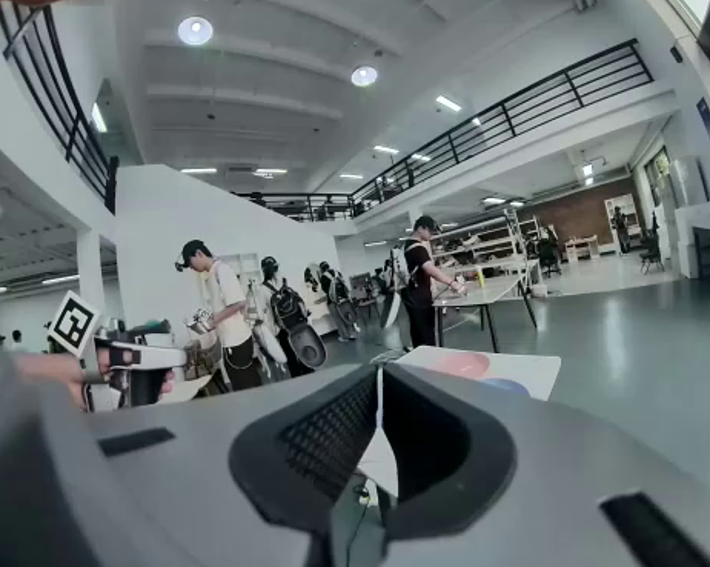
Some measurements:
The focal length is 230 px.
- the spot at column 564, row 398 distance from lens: 1.21 m.
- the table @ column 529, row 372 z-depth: 0.66 m.
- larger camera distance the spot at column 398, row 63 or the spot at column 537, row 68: The spot at column 398, row 63.
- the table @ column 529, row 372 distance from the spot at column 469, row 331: 2.63 m.
